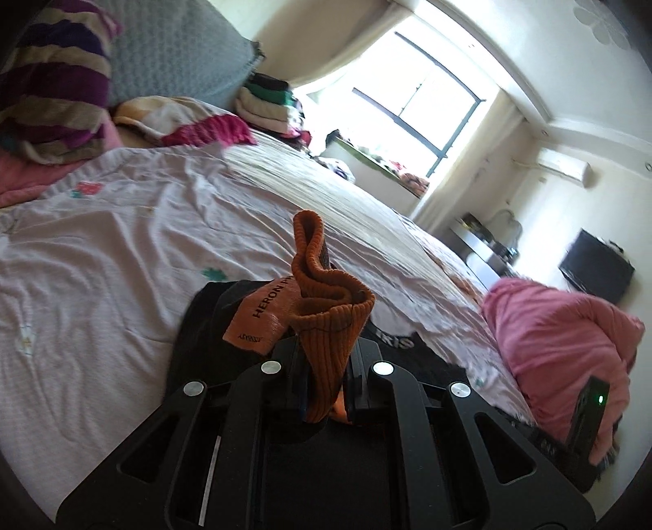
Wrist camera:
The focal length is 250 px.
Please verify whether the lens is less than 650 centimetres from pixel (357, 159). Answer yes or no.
yes

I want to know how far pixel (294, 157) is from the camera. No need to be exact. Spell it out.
one hundred thirty-nine centimetres

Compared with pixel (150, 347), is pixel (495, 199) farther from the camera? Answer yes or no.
yes

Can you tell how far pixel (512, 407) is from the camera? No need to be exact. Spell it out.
forty-three centimetres

